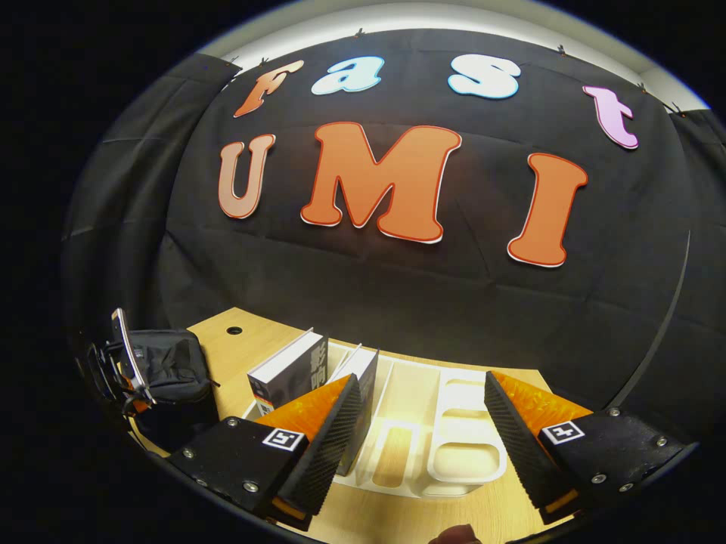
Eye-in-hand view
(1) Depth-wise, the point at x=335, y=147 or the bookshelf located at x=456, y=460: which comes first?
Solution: The bookshelf located at x=456, y=460
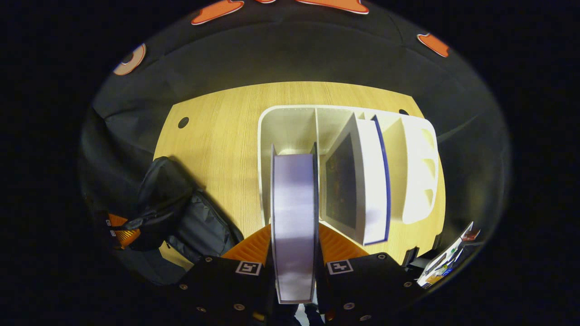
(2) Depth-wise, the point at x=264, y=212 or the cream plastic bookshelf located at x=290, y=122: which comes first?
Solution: The point at x=264, y=212
